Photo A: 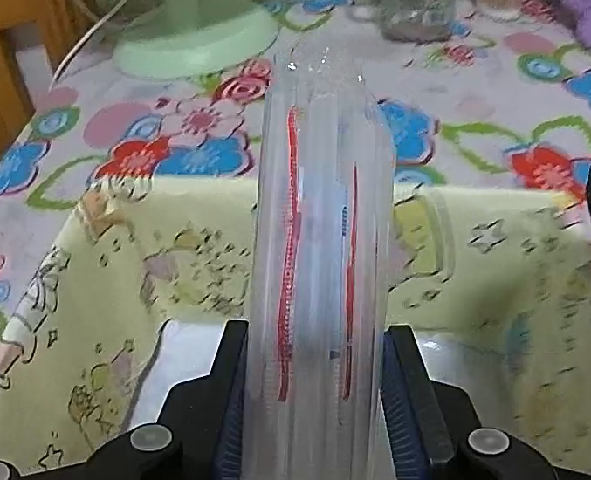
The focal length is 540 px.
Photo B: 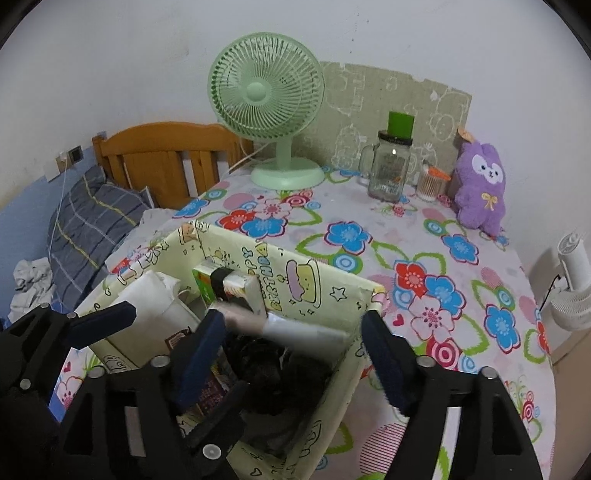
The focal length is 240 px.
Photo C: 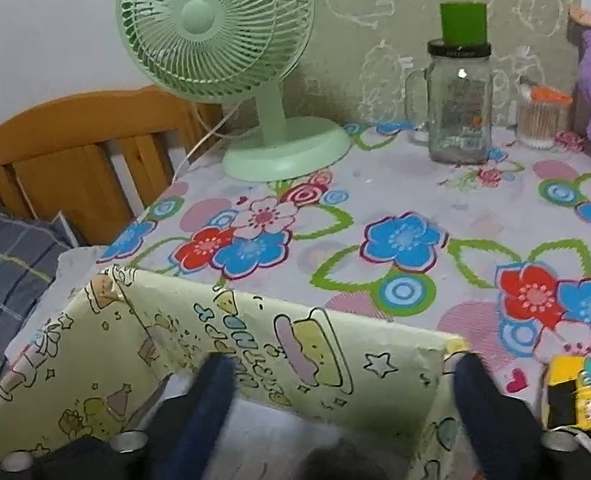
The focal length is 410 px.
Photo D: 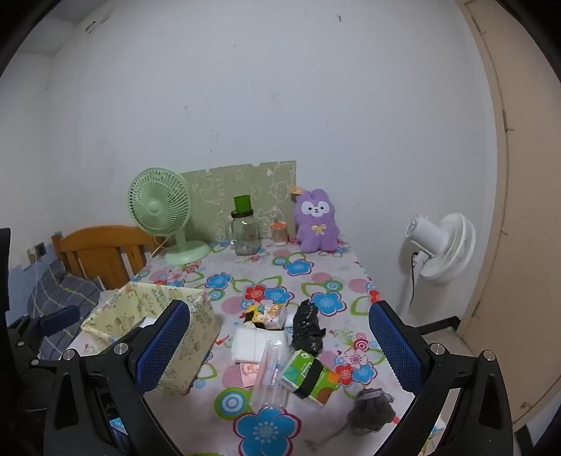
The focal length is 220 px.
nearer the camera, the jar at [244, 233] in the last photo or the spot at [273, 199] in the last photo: the jar at [244, 233] in the last photo
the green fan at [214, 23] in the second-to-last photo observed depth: 33.9 cm
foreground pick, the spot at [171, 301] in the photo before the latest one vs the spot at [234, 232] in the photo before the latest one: the spot at [171, 301] in the photo before the latest one
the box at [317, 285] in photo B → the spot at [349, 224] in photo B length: 23.2 cm
